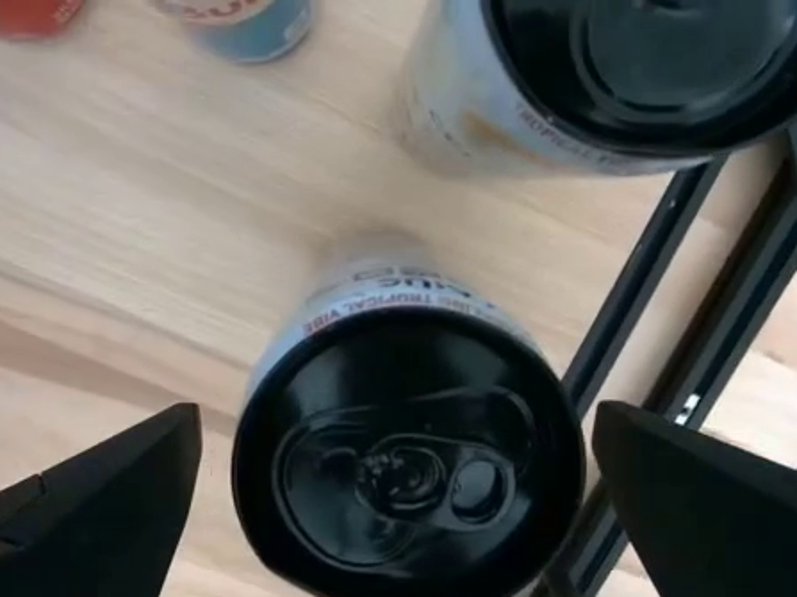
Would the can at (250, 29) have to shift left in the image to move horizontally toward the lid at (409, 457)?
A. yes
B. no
B
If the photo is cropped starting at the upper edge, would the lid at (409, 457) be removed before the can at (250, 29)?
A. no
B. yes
A
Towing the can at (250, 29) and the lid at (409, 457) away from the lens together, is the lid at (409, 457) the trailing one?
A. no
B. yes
B
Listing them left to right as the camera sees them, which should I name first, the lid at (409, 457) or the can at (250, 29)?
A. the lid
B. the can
B
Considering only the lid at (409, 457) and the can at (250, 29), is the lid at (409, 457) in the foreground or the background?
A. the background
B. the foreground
B
